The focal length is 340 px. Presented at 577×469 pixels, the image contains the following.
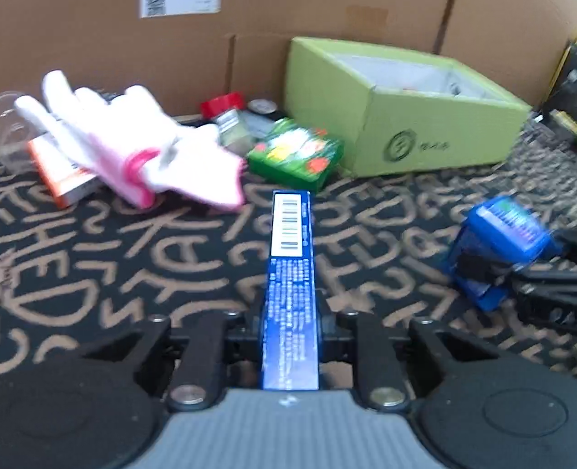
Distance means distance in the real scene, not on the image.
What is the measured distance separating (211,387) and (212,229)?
0.169 meters

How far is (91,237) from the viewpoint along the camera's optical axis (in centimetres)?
19.9

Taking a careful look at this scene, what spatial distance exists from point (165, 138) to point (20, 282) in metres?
0.146

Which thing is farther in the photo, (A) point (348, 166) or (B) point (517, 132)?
(B) point (517, 132)

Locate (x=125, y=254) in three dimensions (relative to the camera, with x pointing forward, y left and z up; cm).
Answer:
(19.6, 10.2, -1.4)

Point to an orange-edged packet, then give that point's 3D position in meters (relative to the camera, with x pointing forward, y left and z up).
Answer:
(63, 181), at (0.205, 0.164, 0.036)

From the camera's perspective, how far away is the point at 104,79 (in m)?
0.281

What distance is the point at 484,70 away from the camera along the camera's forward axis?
523 millimetres

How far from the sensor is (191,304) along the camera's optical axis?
0.179m

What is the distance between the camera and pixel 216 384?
6.6cm

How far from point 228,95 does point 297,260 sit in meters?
0.258

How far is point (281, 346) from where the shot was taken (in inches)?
4.03

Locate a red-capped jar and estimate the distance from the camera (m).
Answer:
(224, 111), 0.307 m

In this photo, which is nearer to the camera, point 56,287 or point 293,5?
point 56,287

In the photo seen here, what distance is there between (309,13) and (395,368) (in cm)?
38.4

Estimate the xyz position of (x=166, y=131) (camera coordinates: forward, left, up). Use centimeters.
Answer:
(24.0, 9.4, 7.9)

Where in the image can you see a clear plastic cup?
(4, 124)

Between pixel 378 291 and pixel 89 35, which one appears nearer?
pixel 378 291

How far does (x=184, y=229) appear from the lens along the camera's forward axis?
22.0 centimetres

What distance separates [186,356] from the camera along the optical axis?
76mm
